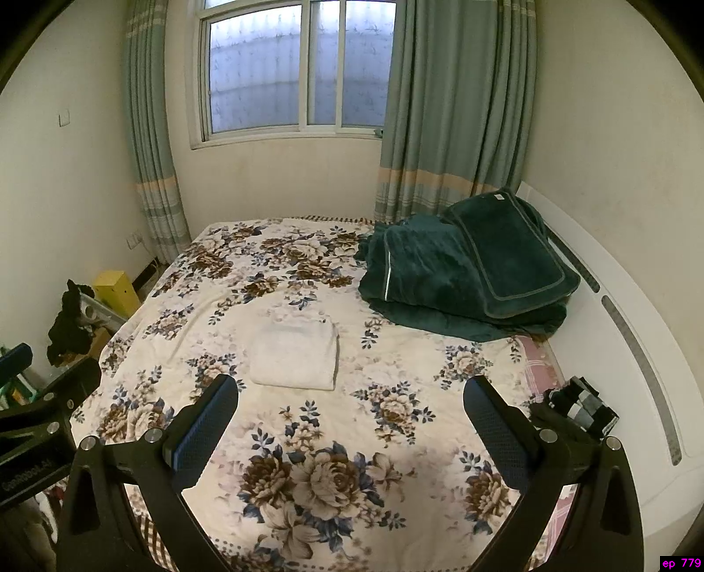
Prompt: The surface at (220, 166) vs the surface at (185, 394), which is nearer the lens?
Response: the surface at (185, 394)

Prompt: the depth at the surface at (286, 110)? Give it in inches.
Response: 57.1 inches

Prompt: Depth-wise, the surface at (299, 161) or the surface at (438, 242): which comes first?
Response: the surface at (438, 242)

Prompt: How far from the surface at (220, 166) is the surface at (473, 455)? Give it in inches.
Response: 82.4 inches

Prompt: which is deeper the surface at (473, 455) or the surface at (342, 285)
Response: the surface at (342, 285)

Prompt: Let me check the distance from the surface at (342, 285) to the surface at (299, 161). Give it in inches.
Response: 37.4 inches

